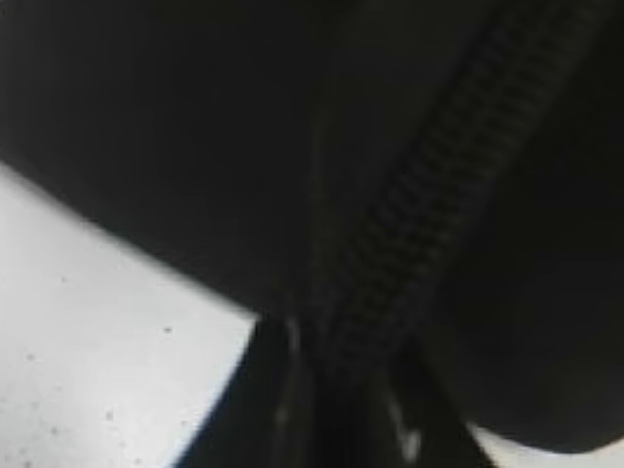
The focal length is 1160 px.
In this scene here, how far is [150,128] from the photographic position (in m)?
0.199

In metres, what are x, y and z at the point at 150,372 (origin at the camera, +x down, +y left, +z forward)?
(0.028, 0.033, 0.245)

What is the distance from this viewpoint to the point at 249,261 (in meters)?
0.225

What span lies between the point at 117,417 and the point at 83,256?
0.034 metres

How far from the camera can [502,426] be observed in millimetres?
248

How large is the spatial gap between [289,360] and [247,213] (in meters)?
0.103

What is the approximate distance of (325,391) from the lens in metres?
0.104

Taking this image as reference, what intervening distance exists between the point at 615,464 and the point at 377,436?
0.184 m

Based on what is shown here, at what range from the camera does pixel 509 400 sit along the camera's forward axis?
232 mm

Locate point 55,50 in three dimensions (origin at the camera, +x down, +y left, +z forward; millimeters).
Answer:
(-30, 43, 191)

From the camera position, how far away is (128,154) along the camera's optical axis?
0.210 metres

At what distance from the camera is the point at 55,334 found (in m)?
0.243

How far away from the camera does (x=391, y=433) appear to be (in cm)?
9.6

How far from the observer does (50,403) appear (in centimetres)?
24.0

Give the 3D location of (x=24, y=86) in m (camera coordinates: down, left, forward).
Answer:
(-0.026, 0.052, 0.207)
